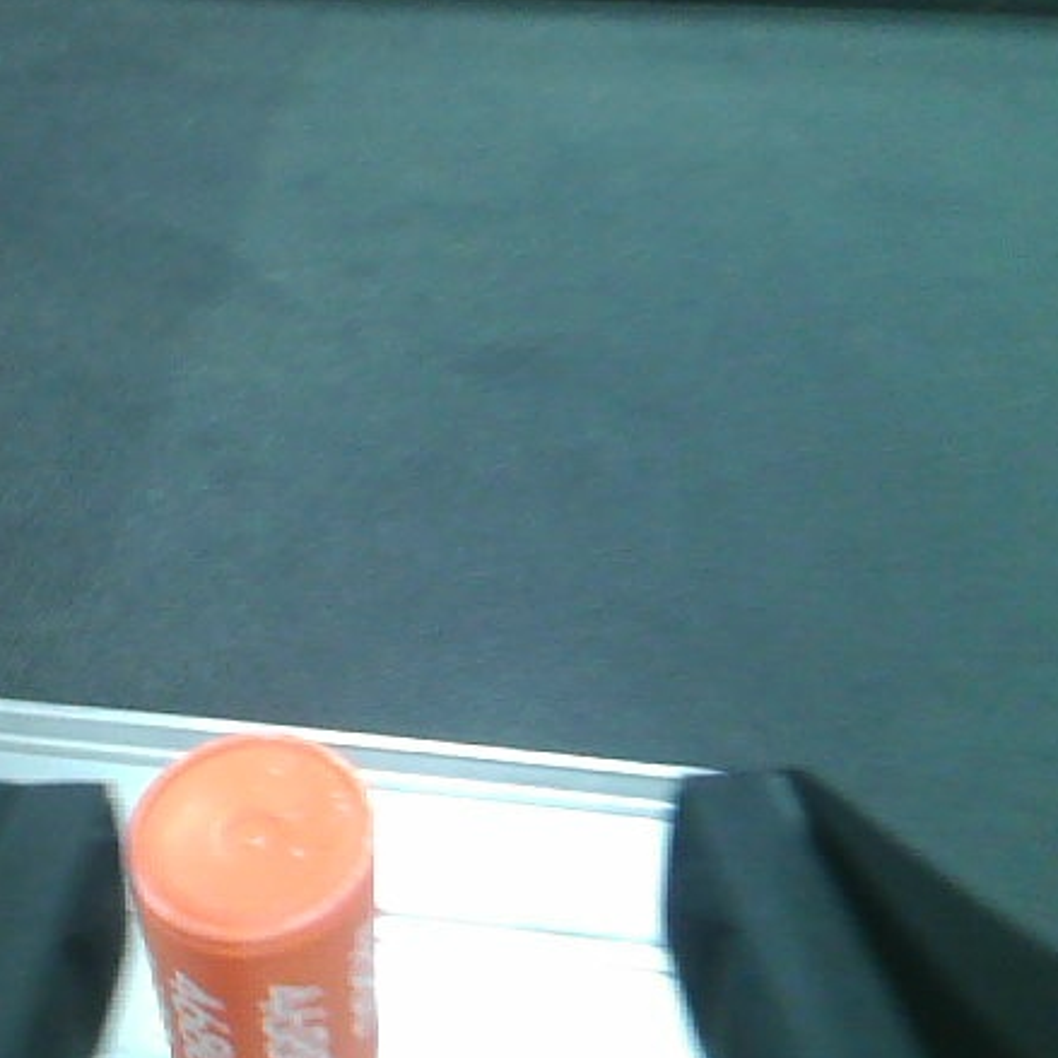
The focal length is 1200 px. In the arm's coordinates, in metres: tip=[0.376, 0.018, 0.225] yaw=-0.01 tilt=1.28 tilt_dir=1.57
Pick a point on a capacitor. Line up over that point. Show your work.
Capacitor: pixel (256, 943)
Where the gripper would land: below the picture
Error right in the picture ≈ -0.021 m
Error up in the picture ≈ 0.039 m
Picture right, in the arm's axes = (cos(yaw), sin(yaw)) = (cos(-0.01), sin(-0.01)) = (1.000, -0.010)
Picture up, in the arm's axes = (-sin(yaw), cos(yaw)) = (0.010, 1.000)
Move = error right * picture right + error up * picture up = -0.021 * (1.000, -0.010) + 0.039 * (0.010, 1.000) = (-0.021, 0.039) m
Target = tip + move = (0.376, 0.018) + (-0.021, 0.039) = (0.355, 0.057) m
Length of the move = sqrt((-0.021)^2 + 0.039^2) = 0.044 m
Lined up already (within 0.02 m)? 0.044 >= 0.02, so no
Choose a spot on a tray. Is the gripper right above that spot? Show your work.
Tray: pixel (574, 883)
Where the gripper would land: below the picture
Error right in the picture ≈ 0.046 m
Error up in the picture ≈ 0.103 m
Picture right, in the arm's axes = (cos(yaw), sin(yaw)) = (cos(-0.01), sin(-0.01)) = (1.000, -0.010)
Picture up, in the arm's axes = (-sin(yaw), cos(yaw)) = (0.010, 1.000)
Move = error right * picture right + error up * picture up = 0.046 * (1.000, -0.010) + 0.103 * (0.010, 1.000) = (0.047, 0.103) m
Target = tip + move = (0.376, 0.018) + (0.047, 0.103) = (0.423, 0.121) m
Length of the move = sqrt(0.047^2 + 0.103^2) = 0.113 m
Lined up (within 0.02 m)? 0.113 >= 0.02, so no
